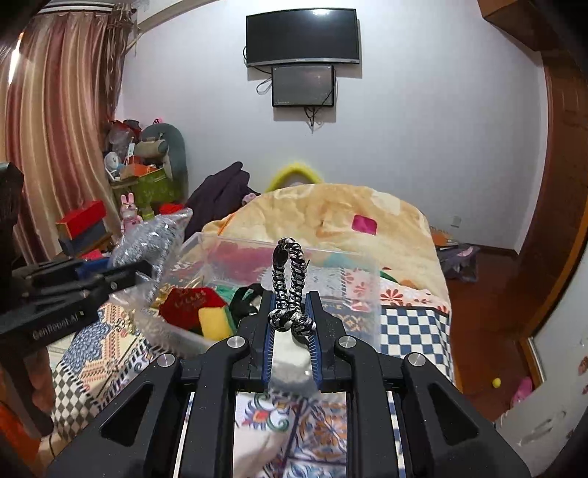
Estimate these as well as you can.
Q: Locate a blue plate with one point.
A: blue plate not visible
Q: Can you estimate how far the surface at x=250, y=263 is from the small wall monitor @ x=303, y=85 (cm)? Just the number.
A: 131.1
